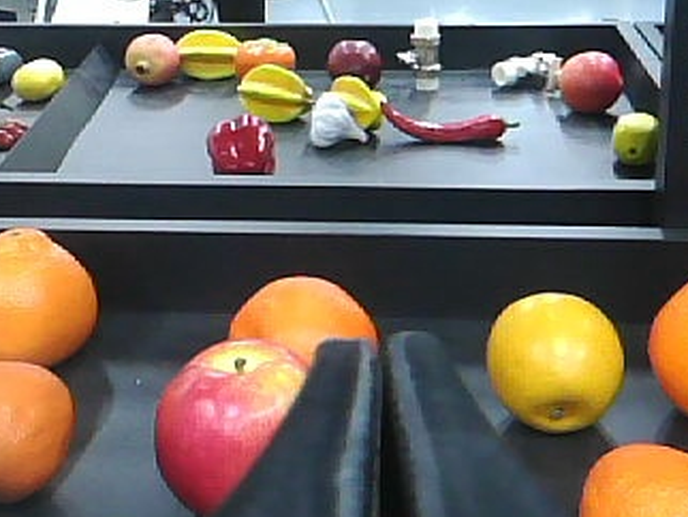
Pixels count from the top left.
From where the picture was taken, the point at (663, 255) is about 0.794 meters away.
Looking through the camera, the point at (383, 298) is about 0.832 meters away.
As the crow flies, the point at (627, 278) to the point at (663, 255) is 0.032 meters.
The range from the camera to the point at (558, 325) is 0.649 meters.
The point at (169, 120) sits 1.370 meters from the camera.
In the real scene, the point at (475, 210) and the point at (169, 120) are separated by 0.586 meters, point to point.
